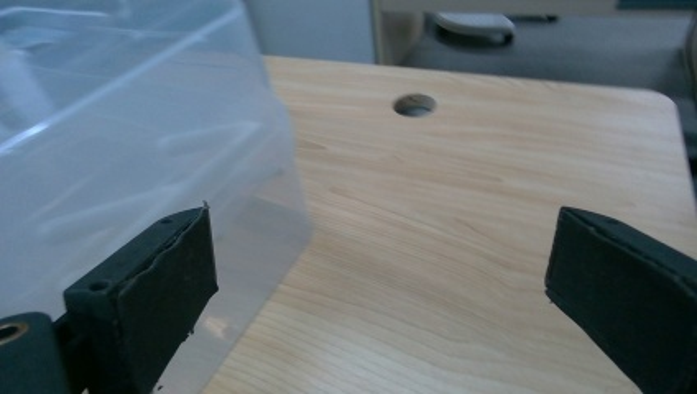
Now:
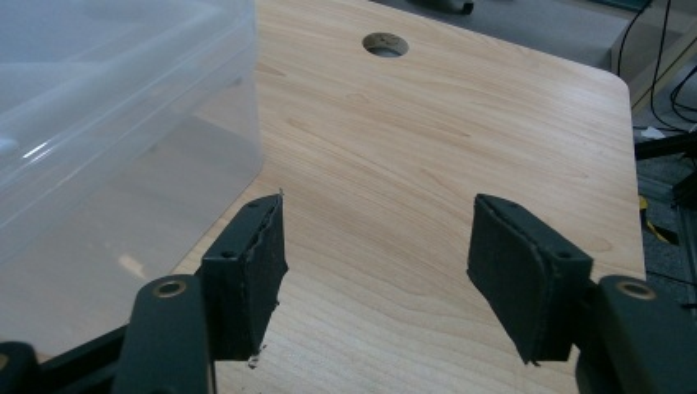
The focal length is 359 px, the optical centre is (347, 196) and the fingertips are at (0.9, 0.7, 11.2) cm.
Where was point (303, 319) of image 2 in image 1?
[354, 371]
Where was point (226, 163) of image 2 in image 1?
[277, 237]
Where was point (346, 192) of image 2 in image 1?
[387, 249]
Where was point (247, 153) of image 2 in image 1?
[295, 225]
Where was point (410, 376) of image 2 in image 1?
out of view
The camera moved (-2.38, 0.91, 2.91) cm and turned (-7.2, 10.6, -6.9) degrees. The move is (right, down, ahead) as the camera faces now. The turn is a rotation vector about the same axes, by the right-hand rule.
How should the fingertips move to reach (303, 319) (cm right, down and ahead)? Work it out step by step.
In image 1: (354, 371)
Lens distortion: small
With the camera's turn undone = (354, 371) rotated by (7.2, -10.6, 6.9) degrees = (271, 316)
Parallax in x = 271 − 303 = -32 px
Pixels from centre = 271 − 347 = -76 px
Depth = (focal length × move right − pixels from centre × move ahead) ÷ parallax = (359 × (-2.38) − (-76) × 2.91) ÷ (-32) = (-854.42 − (-221.16)) ÷ (-32) = -633.26 ÷ (-32) = 19.8 cm
Right of the camera = (x − centre x) × depth ÷ focal length = (303 − 347) × 19.8 ÷ 359 = -2.4 cm
Down from the camera = (y − centre y) × depth ÷ focal length = (319 − 196) × 19.8 ÷ 359 = 6.8 cm
From the fingertips = (right, down, depth) − fingertips = (-2.4, 6.8, 19.8) − (0.9, 0.7, 11.2) = (-3.3, 6.1, 8.6) cm
Is that point where the fingertips would close? no
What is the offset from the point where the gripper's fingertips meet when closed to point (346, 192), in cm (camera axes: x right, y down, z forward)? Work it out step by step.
In image 1: (387, 249)
Lens distortion: small
With the camera's turn undone = (387, 249) rotated by (7.2, -10.6, 6.9) degrees = (316, 204)
Parallax in x = 316 − 346 = -30 px
Pixels from centre = 316 − 347 = -31 px
Depth = (focal length × move right − pixels from centre × move ahead) ÷ parallax = (359 × (-2.38) − (-31) × 2.91) ÷ (-30) = (-854.42 − (-90.21)) ÷ (-30) = -764.21 ÷ (-30) = 25.5 cm
Right of the camera = (x − centre x) × depth ÷ focal length = (346 − 347) × 25.5 ÷ 359 = -0.1 cm
Down from the camera = (y − centre y) × depth ÷ focal length = (192 − 196) × 25.5 ÷ 359 = -0.3 cm
From the fingertips = (right, down, depth) − fingertips = (-0.1, -0.3, 25.5) − (0.9, 0.7, 11.2) = (-1.0, -1.0, 14.3) cm
Is that point where the fingertips would close? no
